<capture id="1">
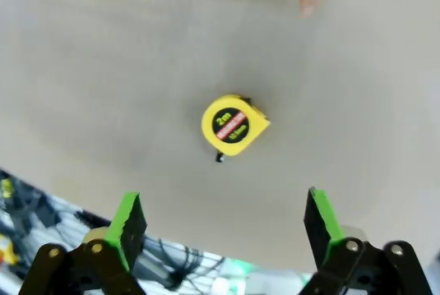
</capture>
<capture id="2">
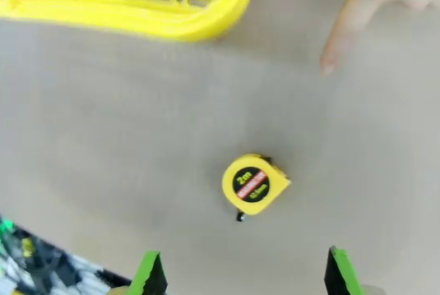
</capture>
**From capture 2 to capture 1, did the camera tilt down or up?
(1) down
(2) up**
1

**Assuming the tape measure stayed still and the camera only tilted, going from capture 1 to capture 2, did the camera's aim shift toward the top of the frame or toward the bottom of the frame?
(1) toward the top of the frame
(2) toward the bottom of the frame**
1

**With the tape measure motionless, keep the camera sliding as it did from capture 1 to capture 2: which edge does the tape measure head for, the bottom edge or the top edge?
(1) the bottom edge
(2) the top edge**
1

